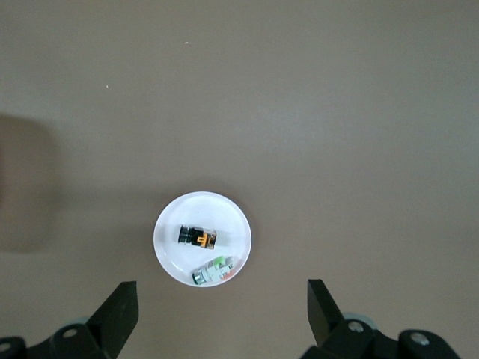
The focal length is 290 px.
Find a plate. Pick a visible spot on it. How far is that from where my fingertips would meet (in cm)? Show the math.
Where the fingertips would meet: at (222, 286), depth ≈ 16.4 cm
Plate: at (168, 241), depth ≈ 55.6 cm
Ahead = object depth - fingertip depth = 55.6 - 16.4 = 39.2 cm
Right of the fingertips ≈ -13.0 cm
Down from the fingertips ≈ 5.8 cm
Total distance = √(ahead² + right² + down²) = √(39.2² + (-13.0)² + 5.8²) = 41.7 cm
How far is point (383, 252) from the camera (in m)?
0.569
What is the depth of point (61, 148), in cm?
53.8
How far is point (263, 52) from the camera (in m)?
0.530
